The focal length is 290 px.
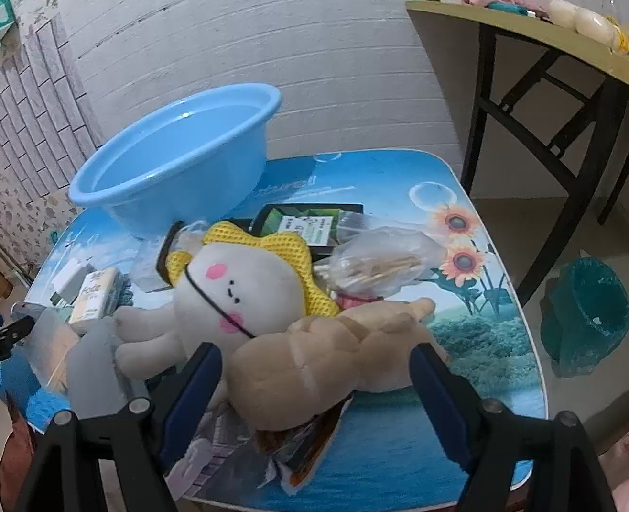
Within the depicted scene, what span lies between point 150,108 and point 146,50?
0.179 m

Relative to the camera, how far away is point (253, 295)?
14.8 centimetres

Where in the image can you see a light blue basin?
[175, 159]

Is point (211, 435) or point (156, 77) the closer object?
point (211, 435)

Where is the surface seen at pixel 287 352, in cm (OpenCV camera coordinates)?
(-1.2, 4.0, 11.7)

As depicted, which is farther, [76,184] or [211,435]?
[76,184]

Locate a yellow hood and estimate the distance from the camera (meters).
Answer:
(294, 251), 0.179 meters

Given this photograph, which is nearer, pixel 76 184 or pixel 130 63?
pixel 76 184

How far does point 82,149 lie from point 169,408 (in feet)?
3.445

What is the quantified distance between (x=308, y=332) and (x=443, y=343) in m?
0.099

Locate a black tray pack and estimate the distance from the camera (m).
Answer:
(310, 226), 0.228 m

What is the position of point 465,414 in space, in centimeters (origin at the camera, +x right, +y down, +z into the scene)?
(4.2, 4.3, 6.5)

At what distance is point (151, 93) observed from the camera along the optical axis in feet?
2.037

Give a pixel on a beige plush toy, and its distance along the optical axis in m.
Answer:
(319, 374), 0.114 m

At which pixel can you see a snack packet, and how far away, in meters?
(305,450), 0.121 meters

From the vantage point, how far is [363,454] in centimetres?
13.2

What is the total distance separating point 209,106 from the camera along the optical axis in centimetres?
35.5

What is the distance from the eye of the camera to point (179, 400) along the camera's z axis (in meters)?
0.071

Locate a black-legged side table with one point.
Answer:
(581, 102)

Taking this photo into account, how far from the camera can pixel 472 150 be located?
0.667 metres

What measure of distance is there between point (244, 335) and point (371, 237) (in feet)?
0.311

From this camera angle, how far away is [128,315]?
6.15 inches

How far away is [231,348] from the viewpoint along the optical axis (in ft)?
0.463
